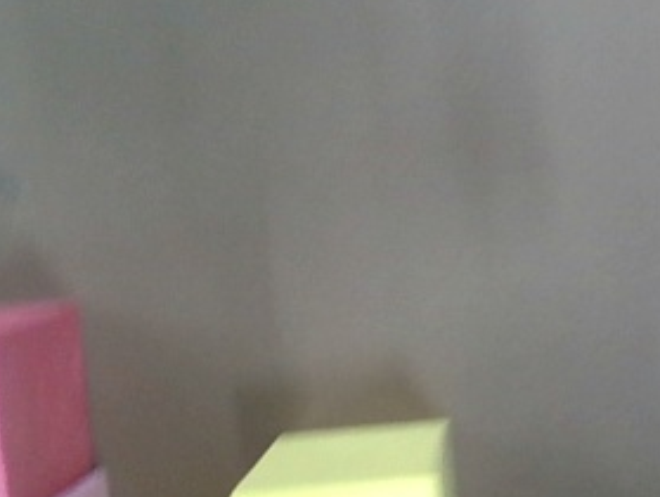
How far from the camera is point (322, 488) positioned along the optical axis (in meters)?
0.255

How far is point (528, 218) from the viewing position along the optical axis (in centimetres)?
30.7

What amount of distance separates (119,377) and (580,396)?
0.527ft

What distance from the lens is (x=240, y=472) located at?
0.330 metres

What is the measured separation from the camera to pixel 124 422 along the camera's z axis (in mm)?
336

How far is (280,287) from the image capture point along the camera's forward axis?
32.4cm

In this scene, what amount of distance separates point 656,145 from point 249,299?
0.149 metres

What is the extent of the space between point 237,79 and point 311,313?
8.4cm

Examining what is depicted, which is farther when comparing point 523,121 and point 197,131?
point 197,131

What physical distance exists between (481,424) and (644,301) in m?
0.071

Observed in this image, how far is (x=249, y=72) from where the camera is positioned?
1.054ft

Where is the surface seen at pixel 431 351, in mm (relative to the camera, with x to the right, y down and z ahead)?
(35, 36, 316)

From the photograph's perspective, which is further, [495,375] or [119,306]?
[119,306]

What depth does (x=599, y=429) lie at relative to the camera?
1.007 feet

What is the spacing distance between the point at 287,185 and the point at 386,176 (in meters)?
0.034

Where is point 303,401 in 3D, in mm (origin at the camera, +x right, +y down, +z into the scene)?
(-8, 53, 325)

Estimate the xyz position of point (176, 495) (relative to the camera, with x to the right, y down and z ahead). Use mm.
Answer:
(-53, 87, 335)

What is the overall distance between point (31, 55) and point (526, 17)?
169 mm

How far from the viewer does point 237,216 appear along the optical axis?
1.066 ft

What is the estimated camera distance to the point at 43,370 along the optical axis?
31.0 cm

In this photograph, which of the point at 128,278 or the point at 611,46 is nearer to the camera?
the point at 611,46
